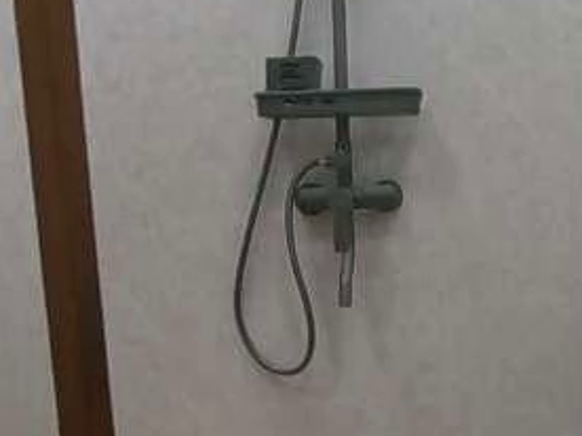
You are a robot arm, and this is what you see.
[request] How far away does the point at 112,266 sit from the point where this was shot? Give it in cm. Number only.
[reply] 132.2
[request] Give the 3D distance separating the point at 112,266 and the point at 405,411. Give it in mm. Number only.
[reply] 570
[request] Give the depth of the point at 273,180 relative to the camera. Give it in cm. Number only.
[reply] 127.7
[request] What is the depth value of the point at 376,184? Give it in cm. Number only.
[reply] 124.3
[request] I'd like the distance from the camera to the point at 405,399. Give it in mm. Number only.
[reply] 1264
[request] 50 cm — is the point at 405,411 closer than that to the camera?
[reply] no
